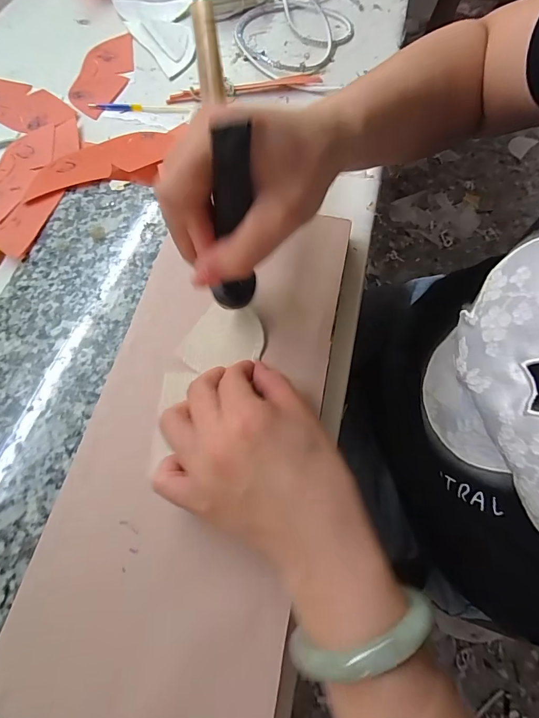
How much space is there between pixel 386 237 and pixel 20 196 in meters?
1.125

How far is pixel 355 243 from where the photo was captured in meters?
0.349

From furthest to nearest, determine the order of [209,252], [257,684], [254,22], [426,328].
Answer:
[254,22] → [426,328] → [257,684] → [209,252]

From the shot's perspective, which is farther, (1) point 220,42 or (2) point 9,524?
(1) point 220,42

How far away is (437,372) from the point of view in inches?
11.97

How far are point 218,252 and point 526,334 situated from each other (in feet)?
0.540

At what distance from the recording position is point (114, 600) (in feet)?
0.753

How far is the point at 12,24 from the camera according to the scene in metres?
0.458

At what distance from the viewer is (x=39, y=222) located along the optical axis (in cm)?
31.5

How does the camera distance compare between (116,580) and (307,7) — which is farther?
(307,7)

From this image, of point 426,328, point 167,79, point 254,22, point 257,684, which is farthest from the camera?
point 254,22

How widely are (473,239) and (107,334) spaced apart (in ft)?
4.242

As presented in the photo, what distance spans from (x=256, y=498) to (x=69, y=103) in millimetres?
499

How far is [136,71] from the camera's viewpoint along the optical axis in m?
0.428

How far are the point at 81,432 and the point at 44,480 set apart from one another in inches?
1.43

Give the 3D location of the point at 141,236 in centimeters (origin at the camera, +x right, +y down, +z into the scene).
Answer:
(-11.7, -11.3, 31.3)

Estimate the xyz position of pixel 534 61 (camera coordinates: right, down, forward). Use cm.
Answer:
(16.0, -18.3, 21.9)

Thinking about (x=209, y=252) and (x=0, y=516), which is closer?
(x=209, y=252)

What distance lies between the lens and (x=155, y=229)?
0.319m

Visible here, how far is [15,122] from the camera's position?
1.282ft

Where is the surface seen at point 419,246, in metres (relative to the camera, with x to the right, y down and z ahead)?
(0.483, -0.380, 1.221)

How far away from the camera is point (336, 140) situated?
0.609ft

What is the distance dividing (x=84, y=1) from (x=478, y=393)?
2.417 ft
